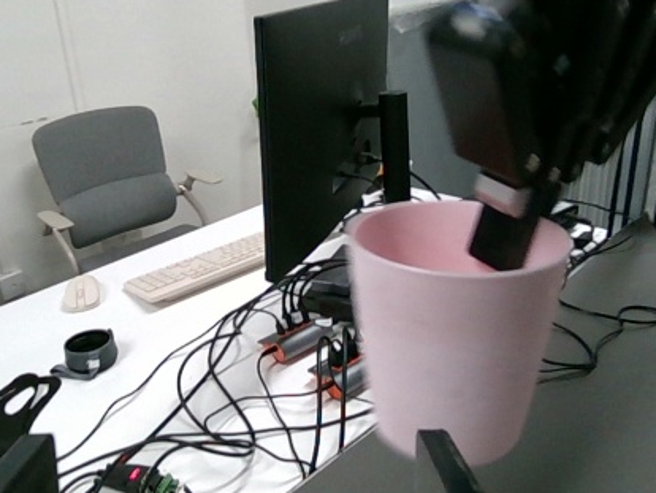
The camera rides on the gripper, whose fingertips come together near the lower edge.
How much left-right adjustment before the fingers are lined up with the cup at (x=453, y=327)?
From here, 9.3 centimetres right.

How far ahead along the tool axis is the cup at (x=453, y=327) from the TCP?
12.5 centimetres forward.

